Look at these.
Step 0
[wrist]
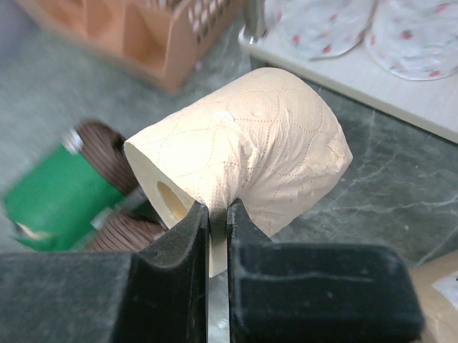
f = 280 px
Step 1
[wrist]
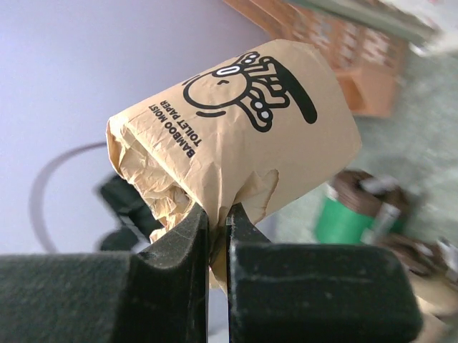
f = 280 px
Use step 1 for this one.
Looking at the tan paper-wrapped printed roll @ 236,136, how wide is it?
approx. 8.4 centimeters
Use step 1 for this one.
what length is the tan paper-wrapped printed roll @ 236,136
approx. 12.7 centimeters
